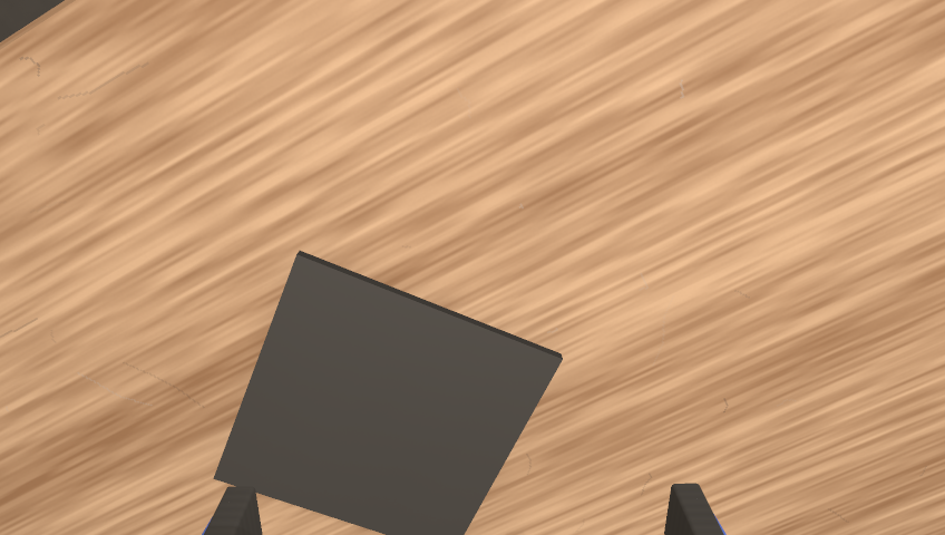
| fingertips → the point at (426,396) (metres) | 0.071 |
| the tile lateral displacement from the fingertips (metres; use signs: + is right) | -0.028 |
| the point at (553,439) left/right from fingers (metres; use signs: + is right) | +0.032 |
